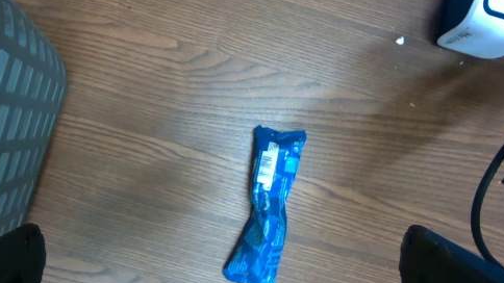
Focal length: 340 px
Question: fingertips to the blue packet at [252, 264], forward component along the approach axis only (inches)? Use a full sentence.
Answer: Moving straight along its axis, the tool tip reaches the level of the blue packet at [252, 264] after 8.0 in.

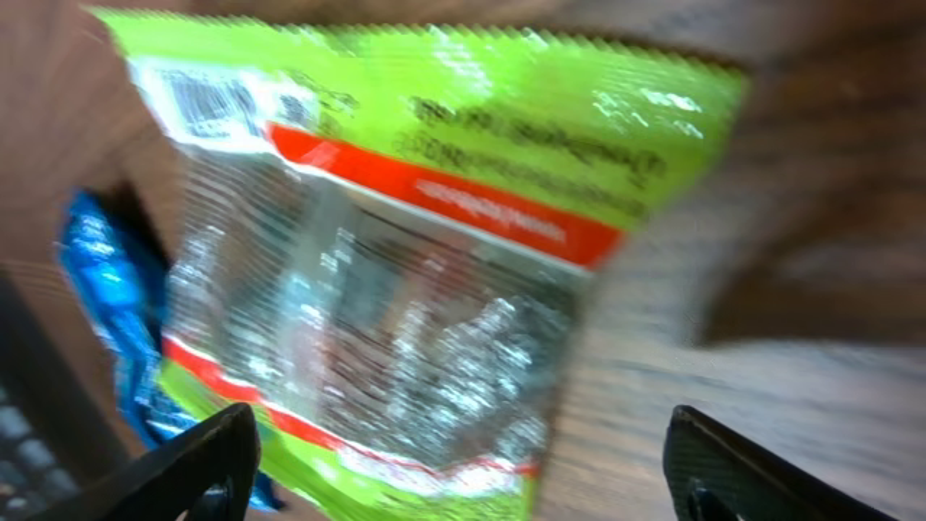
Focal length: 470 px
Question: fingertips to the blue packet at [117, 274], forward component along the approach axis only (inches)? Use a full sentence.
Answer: Moving straight along its axis, the tool tip reaches the level of the blue packet at [117, 274] after 4.1 in.

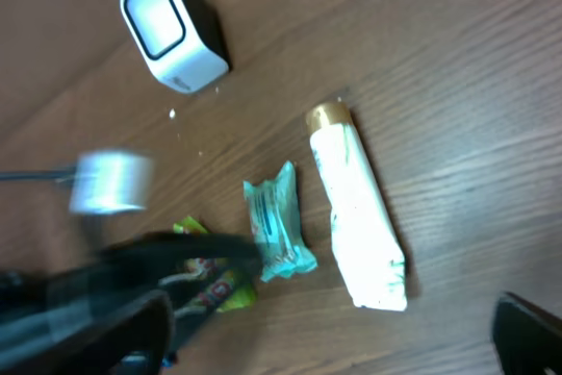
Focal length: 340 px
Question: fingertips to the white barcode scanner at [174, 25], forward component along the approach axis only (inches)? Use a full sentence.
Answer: Moving straight along its axis, the tool tip reaches the level of the white barcode scanner at [174, 25] after 14.6 in.

